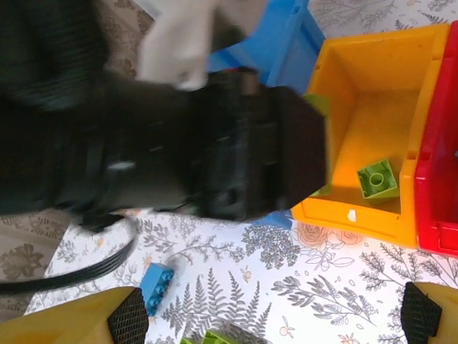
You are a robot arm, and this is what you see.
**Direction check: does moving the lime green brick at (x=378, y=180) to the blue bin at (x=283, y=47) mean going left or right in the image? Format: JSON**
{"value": "left"}

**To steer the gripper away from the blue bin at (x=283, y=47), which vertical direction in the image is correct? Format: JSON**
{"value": "down"}

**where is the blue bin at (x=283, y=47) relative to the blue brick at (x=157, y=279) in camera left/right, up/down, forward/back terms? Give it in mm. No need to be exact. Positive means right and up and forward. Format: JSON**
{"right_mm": 147, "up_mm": 249, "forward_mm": -84}

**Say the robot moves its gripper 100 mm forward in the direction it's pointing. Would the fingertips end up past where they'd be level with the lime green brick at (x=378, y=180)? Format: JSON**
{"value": false}

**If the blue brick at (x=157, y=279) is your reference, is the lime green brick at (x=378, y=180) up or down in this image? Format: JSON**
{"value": "up"}

